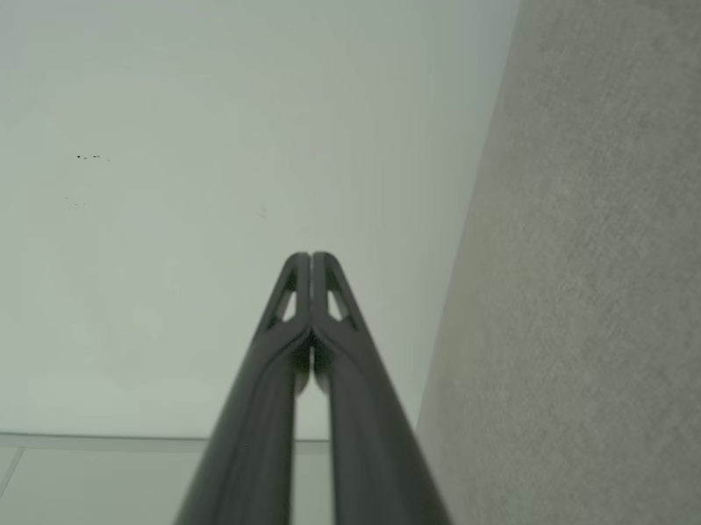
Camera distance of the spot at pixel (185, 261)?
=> I'd estimate 71.0 centimeters.
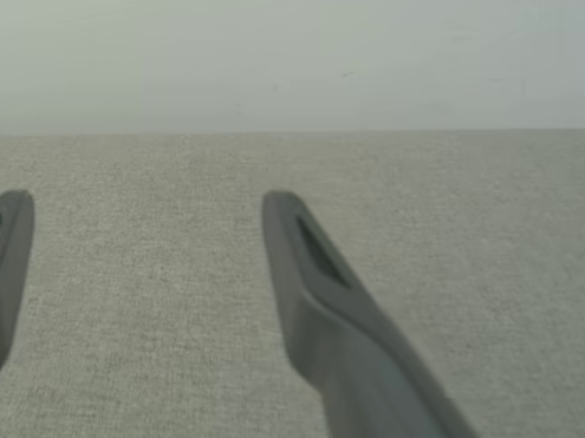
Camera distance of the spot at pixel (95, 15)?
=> I'd estimate 53.2 centimeters.
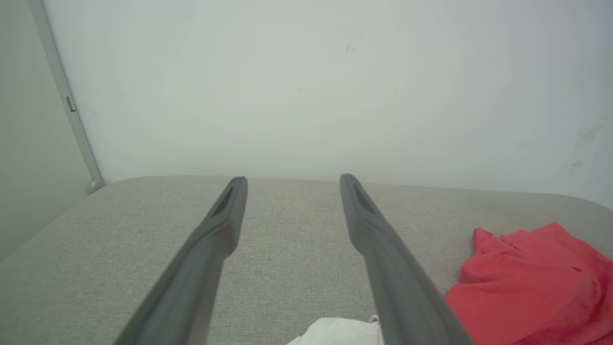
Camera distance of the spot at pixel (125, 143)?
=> I'd estimate 61.4 centimeters.
